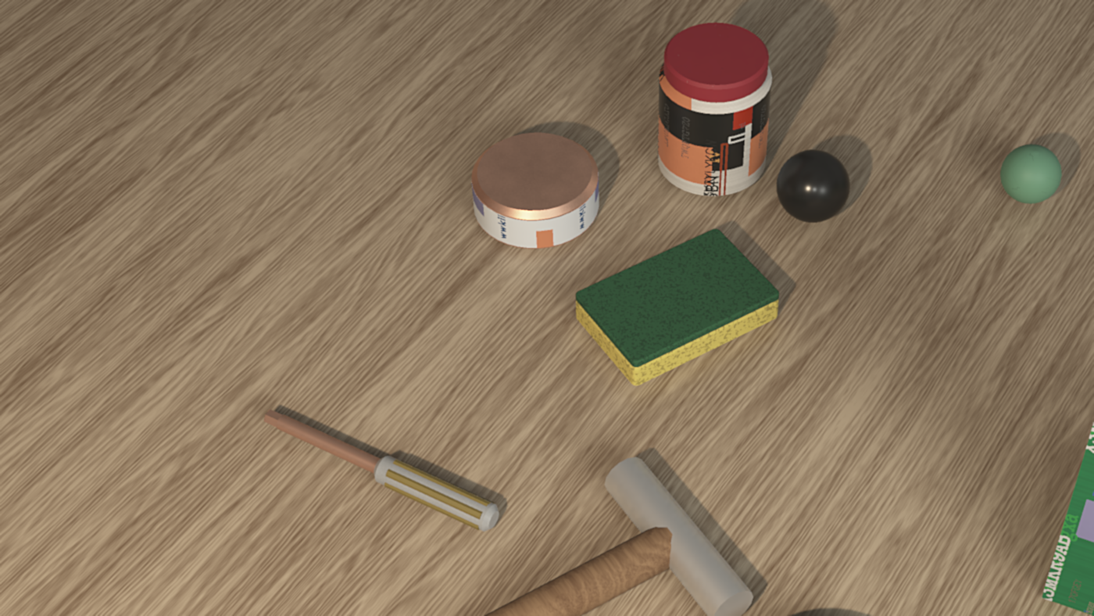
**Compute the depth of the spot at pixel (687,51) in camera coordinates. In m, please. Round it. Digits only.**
1.18

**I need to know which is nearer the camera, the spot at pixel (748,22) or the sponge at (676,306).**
sponge at (676,306)

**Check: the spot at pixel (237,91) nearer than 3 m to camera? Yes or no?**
yes

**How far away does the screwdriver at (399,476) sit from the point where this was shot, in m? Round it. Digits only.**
1.05

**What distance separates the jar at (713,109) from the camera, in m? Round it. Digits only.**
1.17

